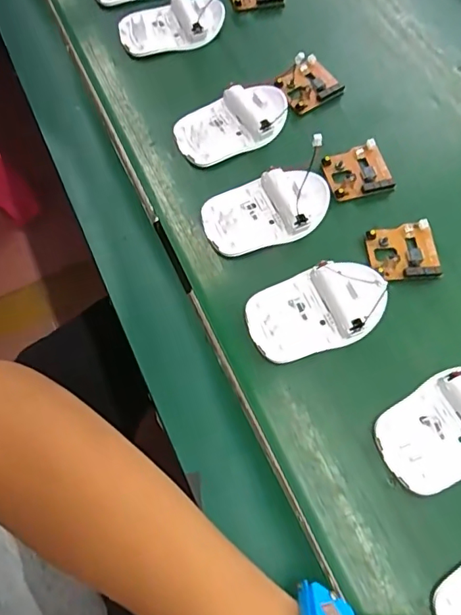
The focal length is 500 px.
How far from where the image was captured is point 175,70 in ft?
1.492

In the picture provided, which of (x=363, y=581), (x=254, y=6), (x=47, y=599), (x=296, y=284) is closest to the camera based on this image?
(x=363, y=581)

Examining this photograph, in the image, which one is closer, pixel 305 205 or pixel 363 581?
pixel 363 581

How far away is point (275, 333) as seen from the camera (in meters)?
0.348

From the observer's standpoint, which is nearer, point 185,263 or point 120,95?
point 185,263

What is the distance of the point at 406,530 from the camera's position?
0.313 m

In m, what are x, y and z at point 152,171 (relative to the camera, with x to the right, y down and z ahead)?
(-0.064, -0.112, 0.397)

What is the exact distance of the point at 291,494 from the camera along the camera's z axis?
1.055ft

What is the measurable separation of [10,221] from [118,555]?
46.92 inches

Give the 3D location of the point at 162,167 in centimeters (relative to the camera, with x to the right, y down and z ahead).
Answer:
(-5.6, -11.6, 40.0)

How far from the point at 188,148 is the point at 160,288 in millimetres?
121

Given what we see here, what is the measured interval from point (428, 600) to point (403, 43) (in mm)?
441

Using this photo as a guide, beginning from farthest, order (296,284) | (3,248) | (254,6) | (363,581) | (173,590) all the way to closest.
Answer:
(3,248) > (254,6) > (296,284) > (363,581) > (173,590)

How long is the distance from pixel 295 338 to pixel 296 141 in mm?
172

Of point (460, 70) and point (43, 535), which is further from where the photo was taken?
point (460, 70)

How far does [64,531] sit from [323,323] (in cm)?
20.4

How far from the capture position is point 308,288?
36.0 cm

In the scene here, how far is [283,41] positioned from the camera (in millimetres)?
486

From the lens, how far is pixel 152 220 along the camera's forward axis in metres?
0.387

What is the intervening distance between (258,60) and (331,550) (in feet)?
1.398

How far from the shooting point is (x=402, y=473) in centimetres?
32.0

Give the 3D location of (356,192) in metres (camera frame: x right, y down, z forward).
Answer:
(0.098, -0.091, 0.391)

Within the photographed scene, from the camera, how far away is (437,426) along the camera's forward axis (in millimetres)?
330
